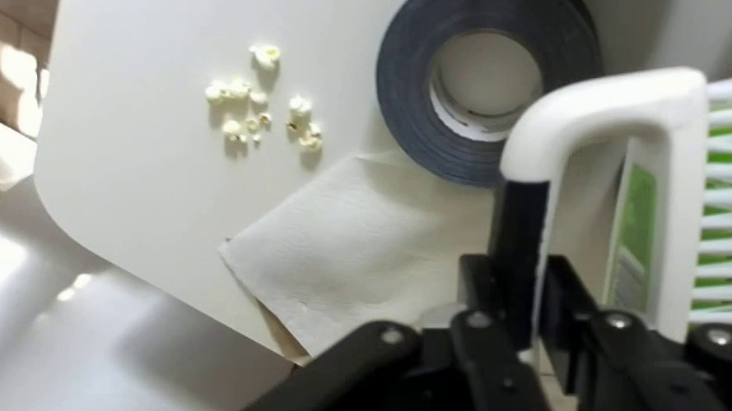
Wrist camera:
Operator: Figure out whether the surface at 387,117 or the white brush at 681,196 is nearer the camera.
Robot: the white brush at 681,196
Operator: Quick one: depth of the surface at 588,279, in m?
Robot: roughly 0.523 metres
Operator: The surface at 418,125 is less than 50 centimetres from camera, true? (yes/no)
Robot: yes
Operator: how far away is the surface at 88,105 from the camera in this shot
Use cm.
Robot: roughly 56.2 centimetres
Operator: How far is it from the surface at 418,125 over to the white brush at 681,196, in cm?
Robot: roughly 30.0 centimetres
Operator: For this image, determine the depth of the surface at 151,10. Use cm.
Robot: roughly 49.7 centimetres
